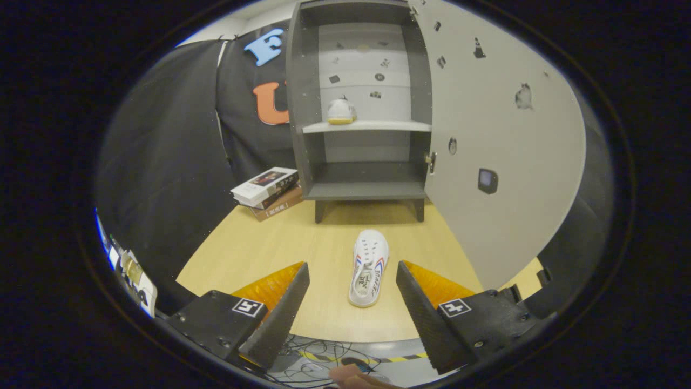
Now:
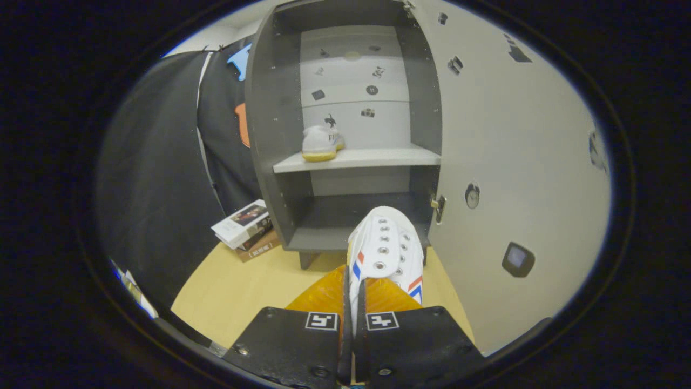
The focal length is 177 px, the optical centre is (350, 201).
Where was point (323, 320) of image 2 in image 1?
on the gripper
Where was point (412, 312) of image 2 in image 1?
on the gripper
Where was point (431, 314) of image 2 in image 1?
on the gripper
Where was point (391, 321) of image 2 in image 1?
on the gripper
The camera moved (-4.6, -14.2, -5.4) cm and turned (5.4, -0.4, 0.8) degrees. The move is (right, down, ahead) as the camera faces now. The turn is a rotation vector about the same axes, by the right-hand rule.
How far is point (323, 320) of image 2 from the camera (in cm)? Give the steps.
Match in image 1: it moves with the camera, so can't triangulate
Estimated depth ≈ 6.5 cm
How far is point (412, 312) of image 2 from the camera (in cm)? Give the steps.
Match in image 1: it moves with the camera, so can't triangulate
Estimated depth ≈ 6.9 cm
